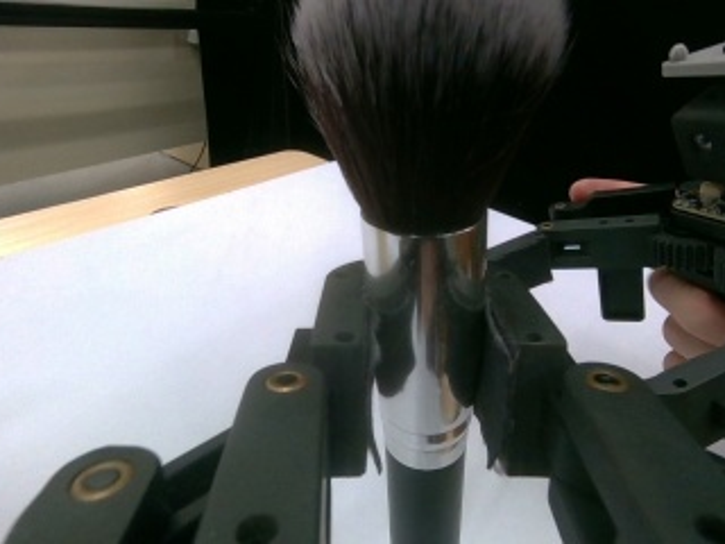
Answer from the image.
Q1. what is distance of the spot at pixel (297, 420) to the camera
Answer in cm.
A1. It's 6.2 cm away.

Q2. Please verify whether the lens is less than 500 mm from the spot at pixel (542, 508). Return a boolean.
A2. True

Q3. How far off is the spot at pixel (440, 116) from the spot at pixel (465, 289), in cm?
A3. ~2.9 cm

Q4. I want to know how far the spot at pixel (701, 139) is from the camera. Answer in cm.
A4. It's about 17.4 cm away.

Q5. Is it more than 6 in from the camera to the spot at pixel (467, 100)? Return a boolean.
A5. False

